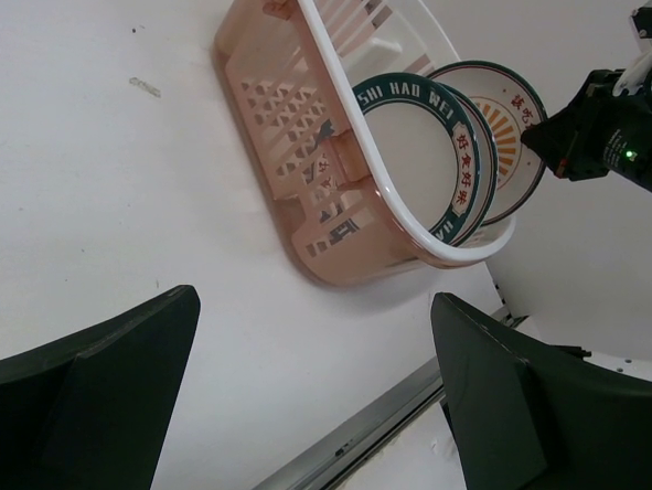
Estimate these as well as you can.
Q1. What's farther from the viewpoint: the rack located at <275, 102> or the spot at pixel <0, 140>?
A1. rack located at <275, 102>

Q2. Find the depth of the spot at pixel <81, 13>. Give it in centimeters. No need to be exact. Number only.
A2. 41

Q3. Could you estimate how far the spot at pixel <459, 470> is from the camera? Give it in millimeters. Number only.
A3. 518

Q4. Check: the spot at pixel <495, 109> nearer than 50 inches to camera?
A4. Yep

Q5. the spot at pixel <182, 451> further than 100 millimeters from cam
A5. Yep

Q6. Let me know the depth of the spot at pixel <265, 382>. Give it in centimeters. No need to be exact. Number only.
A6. 40

